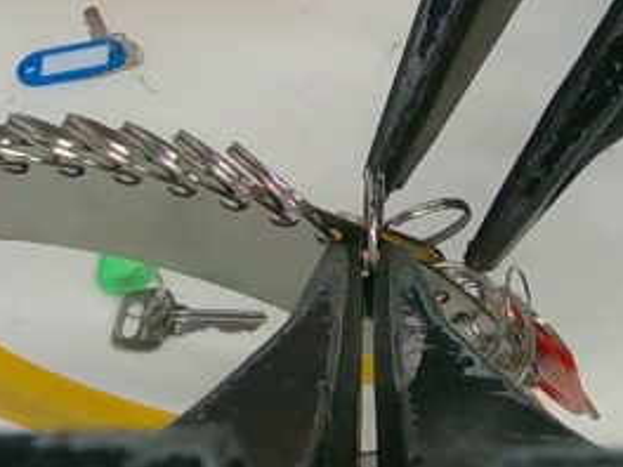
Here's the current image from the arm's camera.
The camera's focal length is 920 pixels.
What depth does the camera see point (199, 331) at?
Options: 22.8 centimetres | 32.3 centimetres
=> 32.3 centimetres
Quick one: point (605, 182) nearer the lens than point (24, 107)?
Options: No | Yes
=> Yes
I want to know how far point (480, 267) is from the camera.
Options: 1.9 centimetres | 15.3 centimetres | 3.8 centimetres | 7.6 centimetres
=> 15.3 centimetres
